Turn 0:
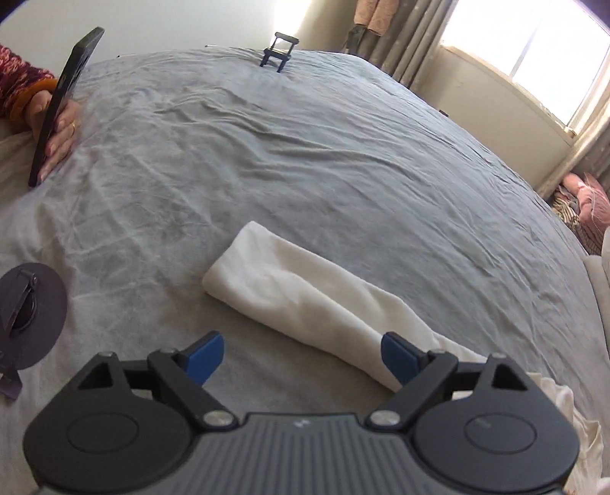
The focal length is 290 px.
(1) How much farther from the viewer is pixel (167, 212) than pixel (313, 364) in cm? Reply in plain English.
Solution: That's about 4 cm.
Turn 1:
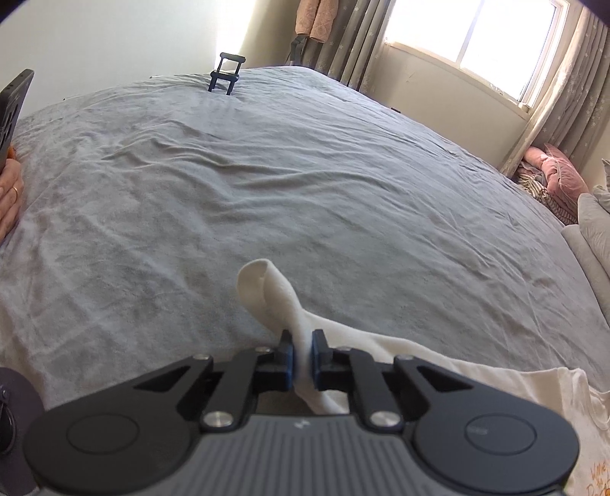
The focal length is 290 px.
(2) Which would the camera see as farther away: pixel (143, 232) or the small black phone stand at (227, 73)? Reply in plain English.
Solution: the small black phone stand at (227, 73)
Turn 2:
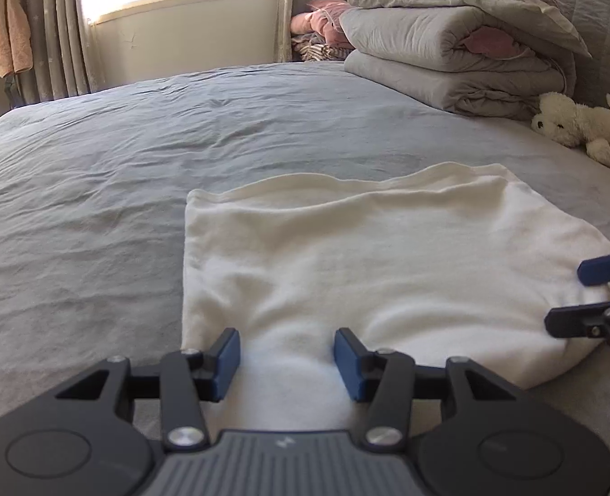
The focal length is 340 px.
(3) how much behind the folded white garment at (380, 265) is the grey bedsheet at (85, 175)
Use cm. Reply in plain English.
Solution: My estimate is 17 cm.
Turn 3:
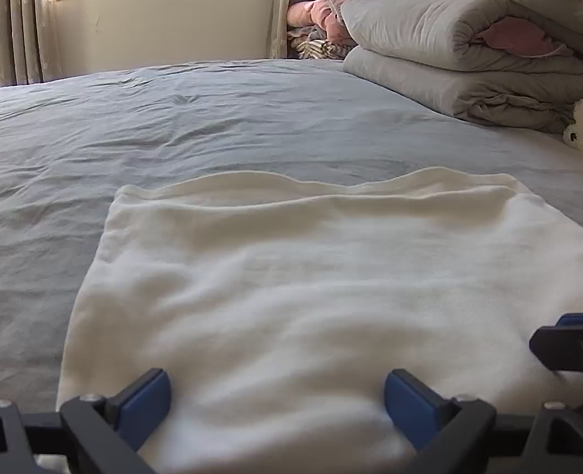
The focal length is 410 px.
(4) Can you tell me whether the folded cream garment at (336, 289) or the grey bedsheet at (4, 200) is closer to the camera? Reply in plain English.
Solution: Should be the folded cream garment.
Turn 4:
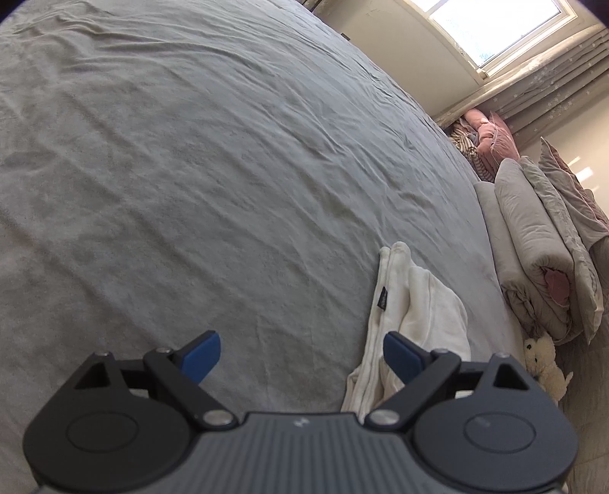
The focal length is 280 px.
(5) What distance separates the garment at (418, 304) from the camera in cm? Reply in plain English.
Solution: 29 cm, roughly.
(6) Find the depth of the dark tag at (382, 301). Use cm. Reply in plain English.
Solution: Its depth is about 28 cm.
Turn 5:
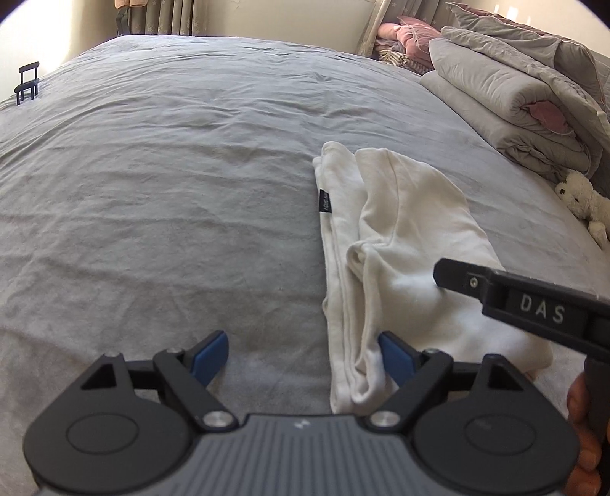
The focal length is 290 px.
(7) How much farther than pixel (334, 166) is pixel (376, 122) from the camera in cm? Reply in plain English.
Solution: It's 20 cm farther away.
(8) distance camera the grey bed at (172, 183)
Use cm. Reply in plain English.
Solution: It's roughly 23 cm from the lens.
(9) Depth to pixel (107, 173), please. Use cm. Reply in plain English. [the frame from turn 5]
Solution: I'd say 23 cm.
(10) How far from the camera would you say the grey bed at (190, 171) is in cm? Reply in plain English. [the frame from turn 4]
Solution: Its depth is about 22 cm.
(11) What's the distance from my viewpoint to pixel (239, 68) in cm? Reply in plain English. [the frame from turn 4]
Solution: The depth is 34 cm.
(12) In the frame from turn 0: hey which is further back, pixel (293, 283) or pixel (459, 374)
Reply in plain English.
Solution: Pixel (293, 283) lies farther out.
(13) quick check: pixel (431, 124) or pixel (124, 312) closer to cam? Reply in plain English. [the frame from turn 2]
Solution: Pixel (124, 312), I think.
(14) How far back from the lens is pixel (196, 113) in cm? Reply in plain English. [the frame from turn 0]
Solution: Around 35 cm.
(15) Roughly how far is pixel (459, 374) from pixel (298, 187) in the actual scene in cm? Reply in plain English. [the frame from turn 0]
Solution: The distance is about 27 cm.
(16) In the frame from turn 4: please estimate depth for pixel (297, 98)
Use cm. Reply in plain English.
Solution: Looks like 40 cm.
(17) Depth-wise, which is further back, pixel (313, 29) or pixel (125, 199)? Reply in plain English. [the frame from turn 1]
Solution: Pixel (313, 29) is more distant.
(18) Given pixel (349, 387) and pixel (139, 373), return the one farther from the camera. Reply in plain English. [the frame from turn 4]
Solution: Farther: pixel (349, 387)
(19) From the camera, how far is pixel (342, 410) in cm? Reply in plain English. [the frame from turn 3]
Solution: Close to 13 cm.
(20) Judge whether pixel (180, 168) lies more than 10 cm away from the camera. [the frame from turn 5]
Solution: yes
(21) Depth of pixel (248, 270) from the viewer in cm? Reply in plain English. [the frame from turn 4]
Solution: Pixel (248, 270) sits about 22 cm away.
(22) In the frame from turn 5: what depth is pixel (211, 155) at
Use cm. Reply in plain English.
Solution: About 27 cm.
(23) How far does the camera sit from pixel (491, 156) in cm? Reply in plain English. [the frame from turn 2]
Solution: Roughly 43 cm.
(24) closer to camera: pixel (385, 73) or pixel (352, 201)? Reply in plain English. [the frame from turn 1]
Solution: I'd say pixel (352, 201).
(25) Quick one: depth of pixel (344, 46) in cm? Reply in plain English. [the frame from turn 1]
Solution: Pixel (344, 46) sits about 171 cm away.
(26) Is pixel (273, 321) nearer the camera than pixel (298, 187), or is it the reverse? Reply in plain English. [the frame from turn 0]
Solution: I'd say pixel (273, 321).
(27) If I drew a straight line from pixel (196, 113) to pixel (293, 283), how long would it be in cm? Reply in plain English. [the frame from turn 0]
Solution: Looks like 32 cm.
